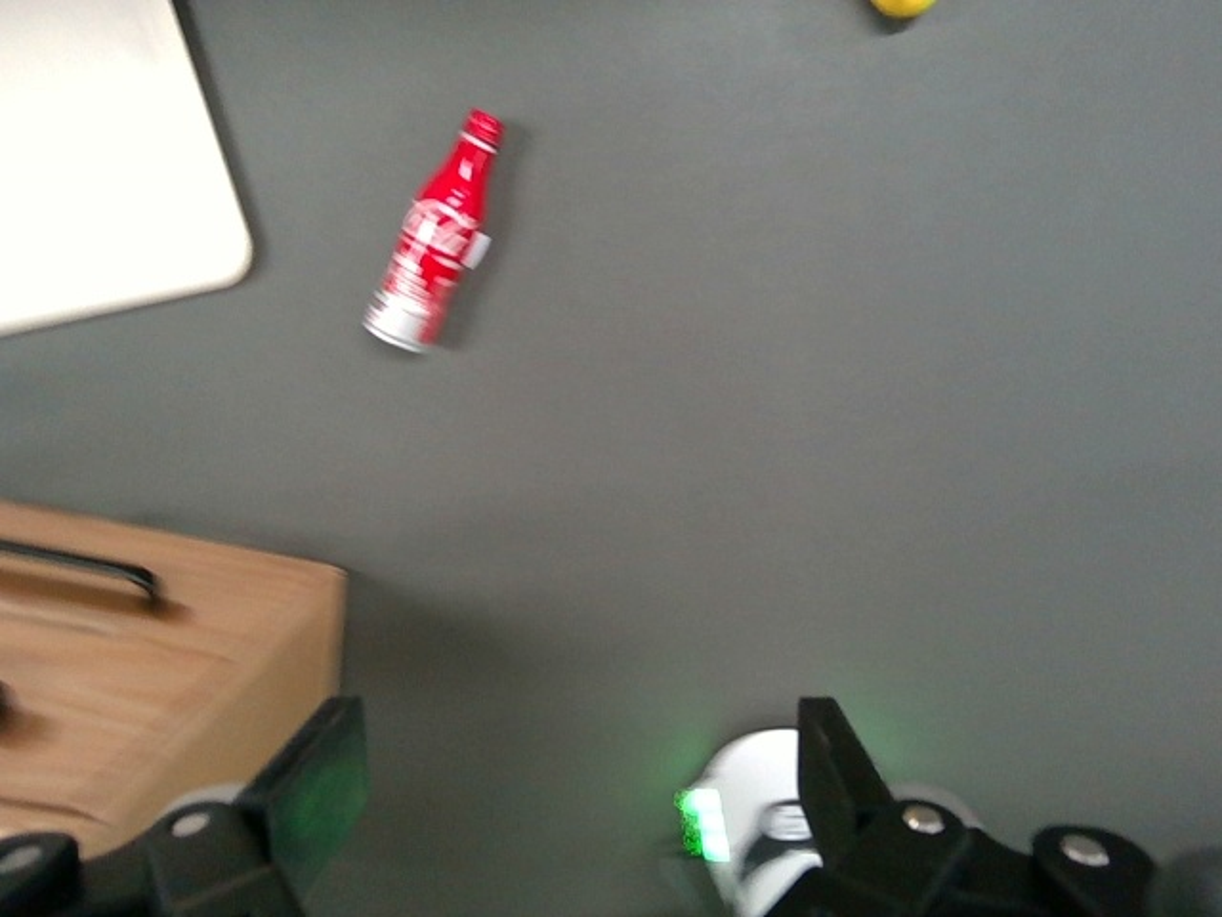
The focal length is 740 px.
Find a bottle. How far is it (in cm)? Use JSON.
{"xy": [436, 234], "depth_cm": 54.9}
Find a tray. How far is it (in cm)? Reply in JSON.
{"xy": [96, 172], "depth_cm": 58.4}
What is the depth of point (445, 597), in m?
0.685
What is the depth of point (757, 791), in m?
0.689
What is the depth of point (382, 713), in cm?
72.3
